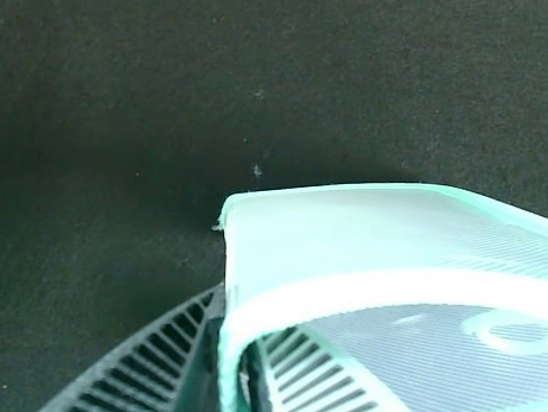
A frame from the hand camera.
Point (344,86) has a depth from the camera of 25 cm.
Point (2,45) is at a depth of 25 cm.
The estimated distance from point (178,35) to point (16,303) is 14 cm.
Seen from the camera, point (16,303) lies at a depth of 25 cm.
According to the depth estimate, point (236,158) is 25 cm from the camera.
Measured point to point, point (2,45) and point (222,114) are 10 cm apart.
